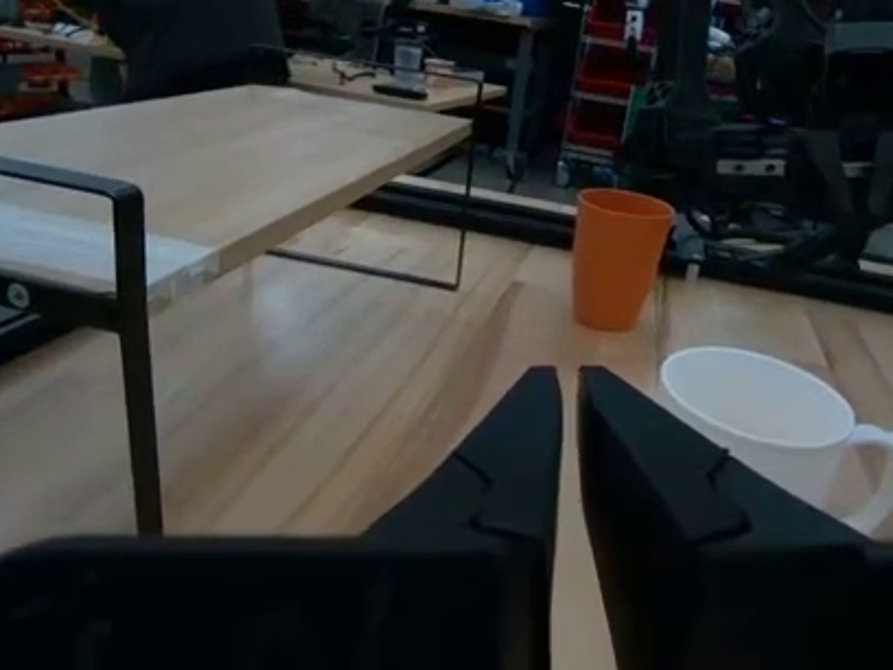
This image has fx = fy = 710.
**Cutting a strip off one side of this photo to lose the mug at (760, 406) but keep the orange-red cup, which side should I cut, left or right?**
Right.

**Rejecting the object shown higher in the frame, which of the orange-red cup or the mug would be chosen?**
The mug.

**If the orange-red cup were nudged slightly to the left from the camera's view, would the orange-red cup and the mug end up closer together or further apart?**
Further apart.

